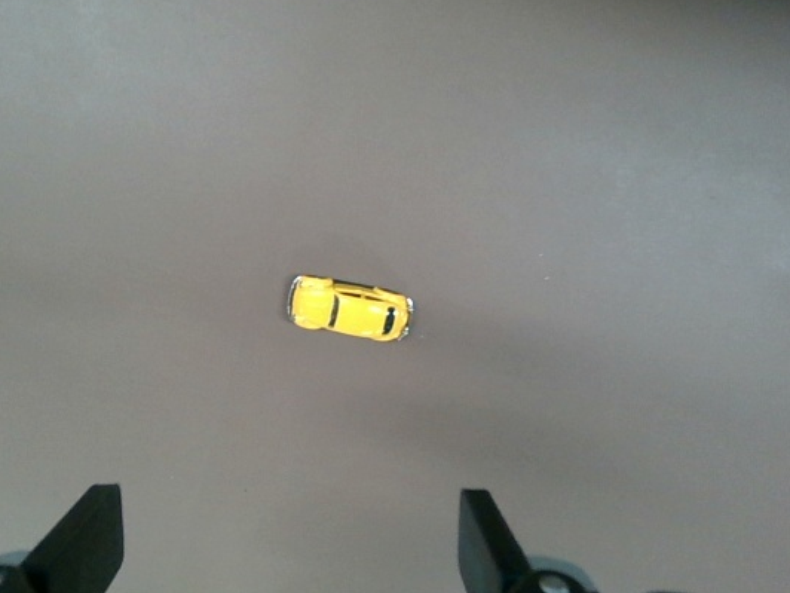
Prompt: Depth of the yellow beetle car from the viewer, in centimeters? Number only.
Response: 50.9

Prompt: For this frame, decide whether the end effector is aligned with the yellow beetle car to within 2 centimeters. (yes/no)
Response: Yes

